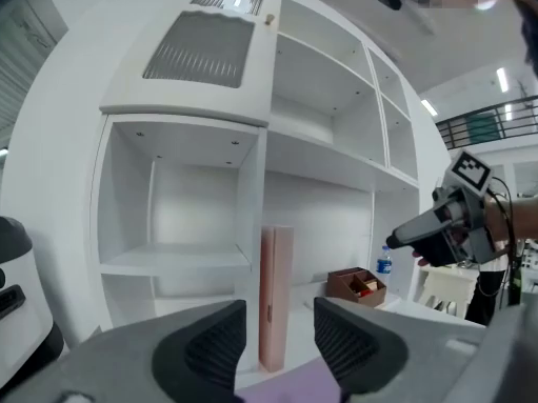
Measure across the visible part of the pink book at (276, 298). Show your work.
Physical size ~ 5.3 cm
Edge pixels: (260, 298), (289, 299)
Apparent size = sqrt((289 - 260)**2 + (299 - 298)**2) = 29 px
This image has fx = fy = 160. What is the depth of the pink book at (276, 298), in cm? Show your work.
Depth = focal length * physical size / apparent size = 160 * 5.3 / 29 = 29.2 cm
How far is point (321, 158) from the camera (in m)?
0.388
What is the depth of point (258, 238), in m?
0.264
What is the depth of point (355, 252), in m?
0.762
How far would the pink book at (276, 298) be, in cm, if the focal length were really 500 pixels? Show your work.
Depth = focal length * physical size / apparent size = 500 * 5.3 / 29 = 91.4 cm
